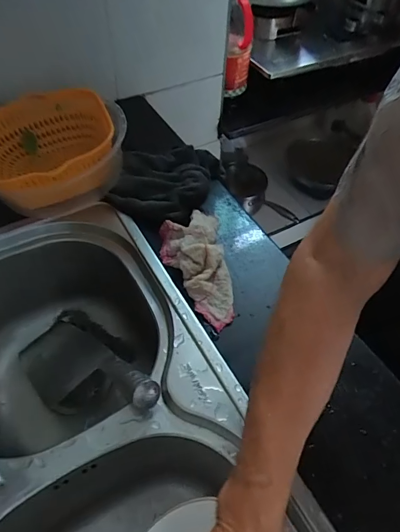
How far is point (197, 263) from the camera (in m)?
0.489
